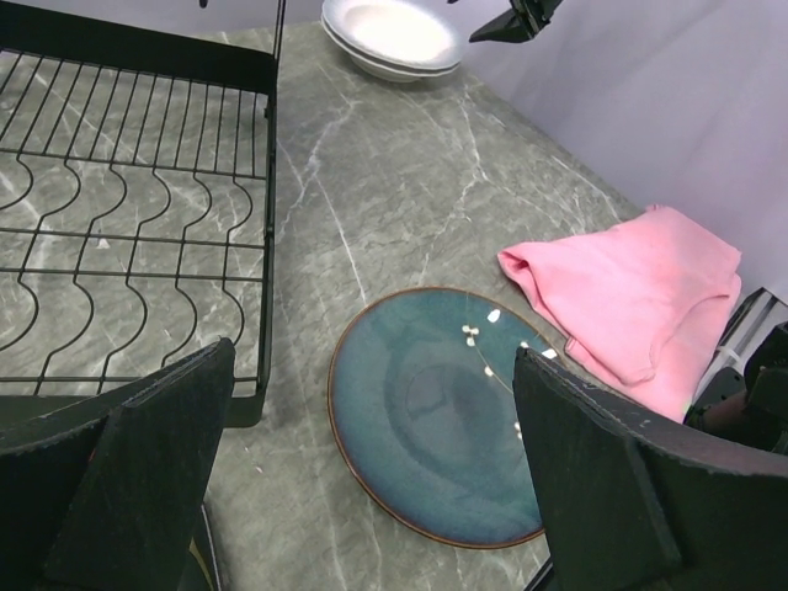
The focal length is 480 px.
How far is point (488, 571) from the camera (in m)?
0.335
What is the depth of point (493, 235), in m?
0.548
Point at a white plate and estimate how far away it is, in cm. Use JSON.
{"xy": [395, 31], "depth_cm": 73.2}
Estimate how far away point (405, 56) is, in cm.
71.0
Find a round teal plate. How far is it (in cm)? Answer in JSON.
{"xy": [425, 425], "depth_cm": 38.0}
